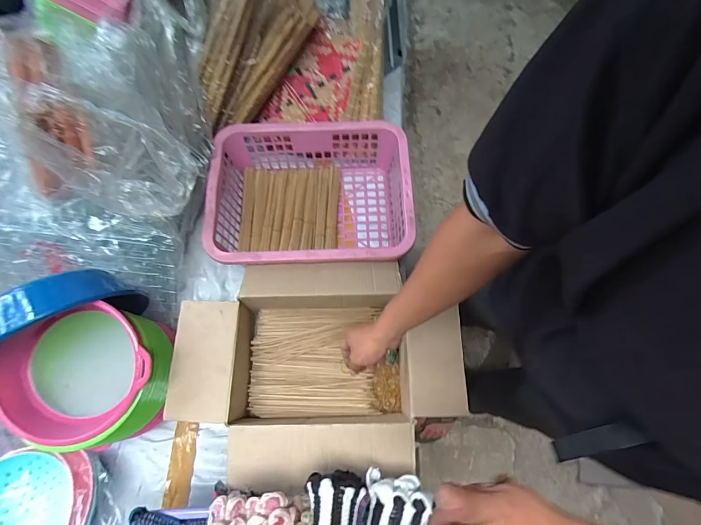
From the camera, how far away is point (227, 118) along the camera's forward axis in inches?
30.05

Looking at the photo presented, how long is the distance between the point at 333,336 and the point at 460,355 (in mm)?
246

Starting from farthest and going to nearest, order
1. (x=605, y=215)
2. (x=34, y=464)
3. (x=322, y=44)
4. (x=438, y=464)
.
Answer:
(x=438, y=464) > (x=322, y=44) > (x=34, y=464) > (x=605, y=215)

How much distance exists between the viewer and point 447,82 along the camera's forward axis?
151.3cm

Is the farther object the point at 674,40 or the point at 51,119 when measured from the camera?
the point at 51,119

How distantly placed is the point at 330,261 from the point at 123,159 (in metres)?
0.387

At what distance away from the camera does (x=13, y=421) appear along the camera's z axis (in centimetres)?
50.3

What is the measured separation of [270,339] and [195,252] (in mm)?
271

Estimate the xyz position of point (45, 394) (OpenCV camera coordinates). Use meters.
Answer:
(-0.477, 0.206, 0.561)

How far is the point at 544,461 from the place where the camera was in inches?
42.48

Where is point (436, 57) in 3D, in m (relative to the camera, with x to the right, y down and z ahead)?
(0.365, -0.870, 1.520)

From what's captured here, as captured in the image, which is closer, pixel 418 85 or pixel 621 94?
pixel 621 94

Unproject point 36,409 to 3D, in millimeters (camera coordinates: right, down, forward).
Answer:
(-462, 216, 528)

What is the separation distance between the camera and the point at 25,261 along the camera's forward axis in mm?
626

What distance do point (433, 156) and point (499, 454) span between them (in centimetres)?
103.4

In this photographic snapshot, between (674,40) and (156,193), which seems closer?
(674,40)

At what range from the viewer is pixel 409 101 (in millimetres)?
1476

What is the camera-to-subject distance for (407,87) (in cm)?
148.0

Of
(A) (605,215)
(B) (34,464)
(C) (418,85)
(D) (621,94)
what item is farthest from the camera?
(C) (418,85)

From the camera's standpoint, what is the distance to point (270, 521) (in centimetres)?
43.4

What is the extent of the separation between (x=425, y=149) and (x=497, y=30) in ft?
2.272

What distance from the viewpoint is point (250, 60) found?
0.675m

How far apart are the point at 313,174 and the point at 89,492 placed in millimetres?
727
